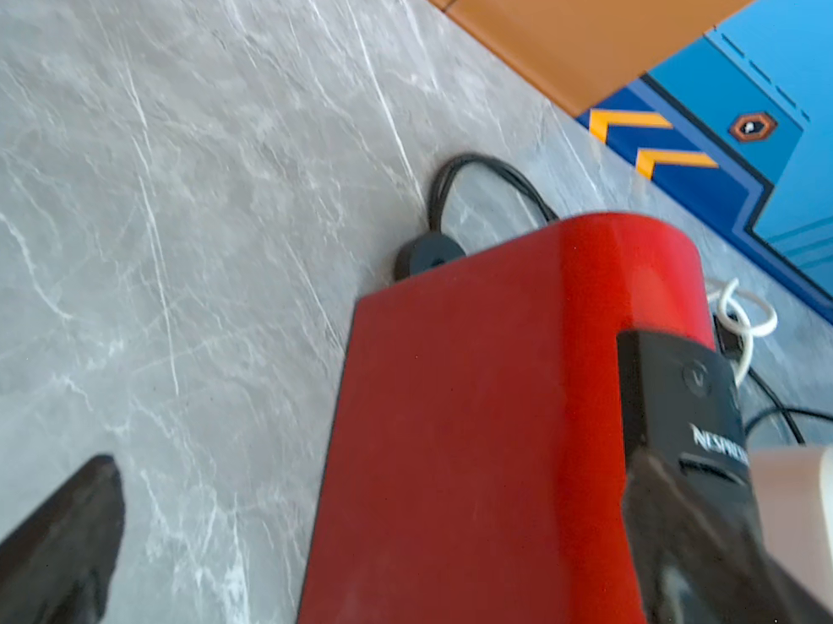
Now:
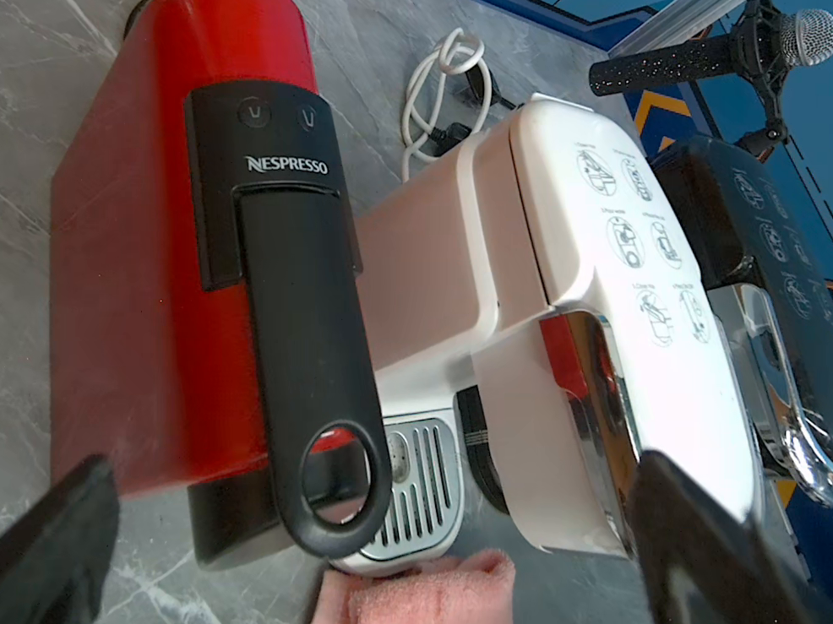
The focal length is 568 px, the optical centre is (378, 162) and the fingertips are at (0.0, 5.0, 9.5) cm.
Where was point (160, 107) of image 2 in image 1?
[566, 324]
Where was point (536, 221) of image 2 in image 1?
out of view
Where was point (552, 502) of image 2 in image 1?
out of view
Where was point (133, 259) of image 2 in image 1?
[508, 459]
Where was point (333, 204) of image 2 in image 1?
[747, 502]
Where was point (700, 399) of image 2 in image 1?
out of view
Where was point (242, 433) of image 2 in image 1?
out of view
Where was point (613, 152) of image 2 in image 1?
out of view
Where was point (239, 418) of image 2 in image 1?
out of view
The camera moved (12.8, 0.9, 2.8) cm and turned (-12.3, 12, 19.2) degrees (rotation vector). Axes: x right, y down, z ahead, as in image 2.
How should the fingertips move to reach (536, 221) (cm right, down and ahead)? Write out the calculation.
In image 1: out of view, so can't triangulate
Depth by eye ≈ 25.2 cm
Right of the camera = (x − centre x) × depth ÷ focal length = (536 − 378) × 25.2 ÷ 568 = 7.0 cm
Down from the camera = (y − centre y) × depth ÷ focal length = (221 − 162) × 25.2 ÷ 568 = 2.6 cm
Offset = (right, down, depth) − fingertips = (7.0, 2.6, 25.2) − (0.0, 5.0, 9.5) = (7.0, -2.4, 15.7) cm
Between the fingers? no
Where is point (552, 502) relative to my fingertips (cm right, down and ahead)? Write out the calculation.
In image 1: out of view, so can't triangulate
Depth by eye ≈ 24.6 cm
Right of the camera ≈ 7.6 cm
Down from the camera ≈ 13.9 cm
Offset = (right, down, depth) − fingertips = (7.6, 13.9, 24.6) − (0.0, 5.0, 9.5) = (7.6, 8.9, 15.1) cm
Between the fingers? no
